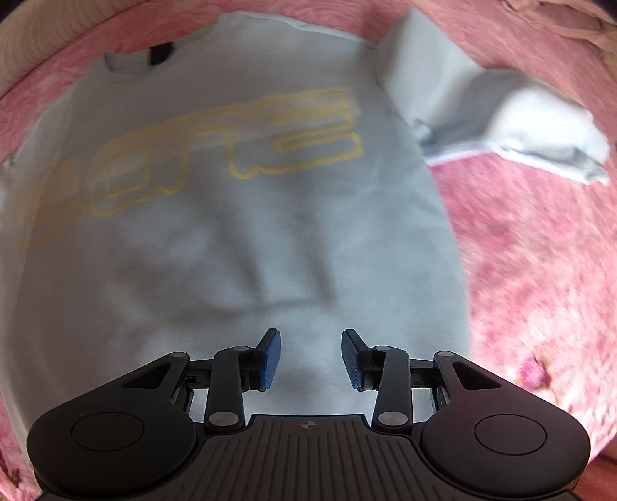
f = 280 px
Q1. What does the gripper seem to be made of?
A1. Black plastic, by its look

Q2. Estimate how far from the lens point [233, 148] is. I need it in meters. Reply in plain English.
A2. Looks like 0.20 meters.

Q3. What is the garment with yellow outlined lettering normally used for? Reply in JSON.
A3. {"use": "worn on the upper body as clothing"}

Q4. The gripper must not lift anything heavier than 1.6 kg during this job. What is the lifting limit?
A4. The lifting limit is 1.6 kg.

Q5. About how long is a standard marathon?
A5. A standard marathon is about 42.2 kilometres long.

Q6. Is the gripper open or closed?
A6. The gripper is open, with a gap between its two fingers.

